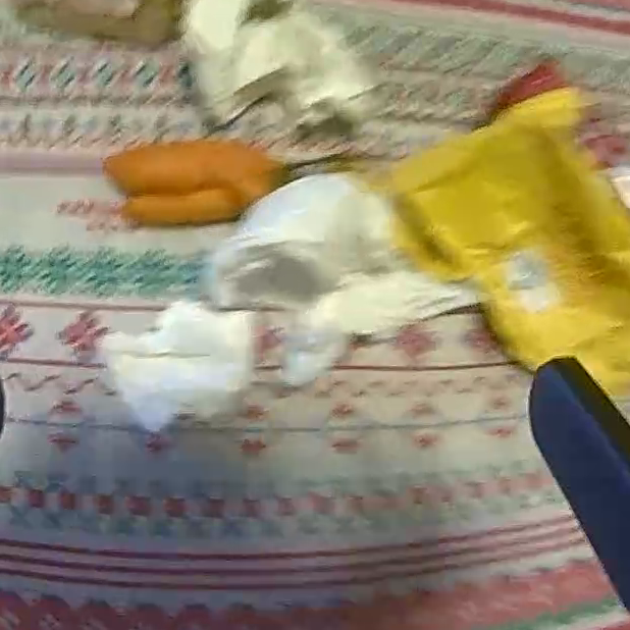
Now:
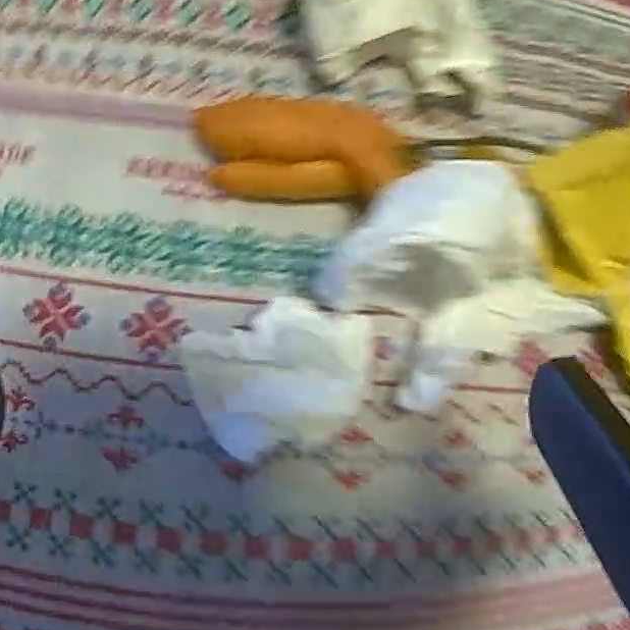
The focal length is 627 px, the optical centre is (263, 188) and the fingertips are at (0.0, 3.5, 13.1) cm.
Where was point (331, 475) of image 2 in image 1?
[235, 446]
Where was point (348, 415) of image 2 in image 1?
[236, 393]
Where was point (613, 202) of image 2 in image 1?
[468, 197]
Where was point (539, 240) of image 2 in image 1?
[403, 236]
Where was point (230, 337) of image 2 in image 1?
[141, 337]
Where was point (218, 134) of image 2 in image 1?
[122, 175]
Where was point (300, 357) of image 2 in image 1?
[194, 348]
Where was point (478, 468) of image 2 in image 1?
[366, 435]
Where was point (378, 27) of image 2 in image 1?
[253, 71]
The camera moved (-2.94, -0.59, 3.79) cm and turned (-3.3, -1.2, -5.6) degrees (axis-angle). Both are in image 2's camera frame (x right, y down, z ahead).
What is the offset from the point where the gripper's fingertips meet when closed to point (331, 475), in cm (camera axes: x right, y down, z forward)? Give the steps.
Match in image 1: (235, 446)
Lens distortion: too large to triangulate
Depth by eye ≈ 14.8 cm
Right of the camera ≈ 1.7 cm
Down from the camera ≈ 7.4 cm
From the fingertips = (right, down, depth) - fingertips = (1.7, 7.4, 14.8) - (0.0, 3.5, 13.1) = (1.7, 3.9, 1.7) cm
Between the fingers? no
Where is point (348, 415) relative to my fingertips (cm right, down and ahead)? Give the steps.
Match in image 1: (236, 393)
Lens distortion: significant, but it mostly cancels in the depth
With the camera's turn undone = (236, 393) rotated by (3.3, 1.2, 5.6) degrees = (232, 351)
Parallax in x = 232 - 348 = -116 px
Pixels from centre = 232 - 263 = -31 px
Depth = (focal length × move right - pixels from centre × move ahead) / parallax = (627 × (-2.94) - (-31) × 3.79) / (-116) = (-1843.38 - (-117.49)) / (-116) = -1725.89 / (-116) = 14.9 cm
Right of the camera ≈ 2.1 cm
Down from the camera ≈ 5.7 cm
From the fingertips = (right, down, depth) - fingertips = (2.1, 5.7, 14.9) - (0.0, 3.5, 13.1) = (2.1, 2.2, 1.8) cm
Between the fingers? no
